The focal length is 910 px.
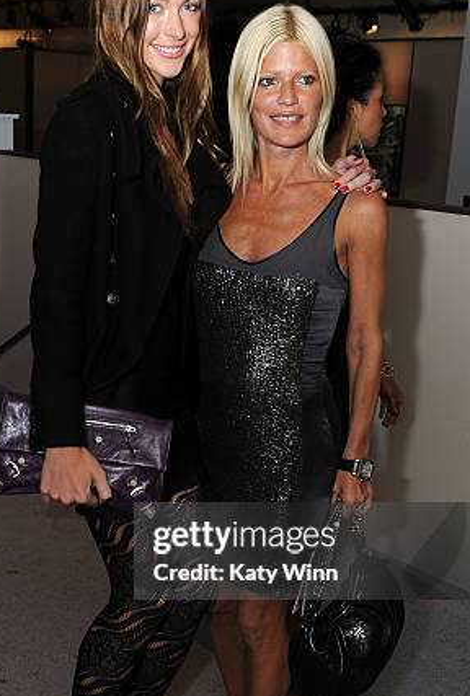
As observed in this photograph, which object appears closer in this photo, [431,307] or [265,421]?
[265,421]

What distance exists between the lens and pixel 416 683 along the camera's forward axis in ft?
7.50

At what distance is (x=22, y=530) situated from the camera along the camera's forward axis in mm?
2981

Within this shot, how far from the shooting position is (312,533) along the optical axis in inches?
65.3

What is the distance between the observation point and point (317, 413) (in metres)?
1.58

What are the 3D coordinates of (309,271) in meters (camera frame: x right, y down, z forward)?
(0.12, -0.12, 1.50)

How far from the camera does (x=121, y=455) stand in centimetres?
146

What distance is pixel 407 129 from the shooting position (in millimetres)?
9557

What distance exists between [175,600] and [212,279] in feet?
1.92

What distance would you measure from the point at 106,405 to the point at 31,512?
1784 millimetres

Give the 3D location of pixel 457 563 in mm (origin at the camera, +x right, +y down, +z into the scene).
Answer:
(703, 681, 2867)

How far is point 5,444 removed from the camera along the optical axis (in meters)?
1.51

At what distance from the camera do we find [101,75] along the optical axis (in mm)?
1410

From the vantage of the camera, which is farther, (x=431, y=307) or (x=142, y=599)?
(x=431, y=307)

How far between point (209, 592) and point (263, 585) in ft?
0.34

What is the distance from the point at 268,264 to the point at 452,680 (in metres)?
1.38

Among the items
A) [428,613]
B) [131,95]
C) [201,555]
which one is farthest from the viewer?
[428,613]

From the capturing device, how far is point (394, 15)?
11.2m

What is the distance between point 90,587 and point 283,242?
151 cm

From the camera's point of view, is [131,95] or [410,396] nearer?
[131,95]

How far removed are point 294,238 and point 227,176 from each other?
217 millimetres

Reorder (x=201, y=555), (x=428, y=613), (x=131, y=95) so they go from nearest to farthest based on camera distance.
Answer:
(x=131, y=95) < (x=201, y=555) < (x=428, y=613)

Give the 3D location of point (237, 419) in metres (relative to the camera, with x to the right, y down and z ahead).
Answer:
(0.00, 0.12, 1.56)
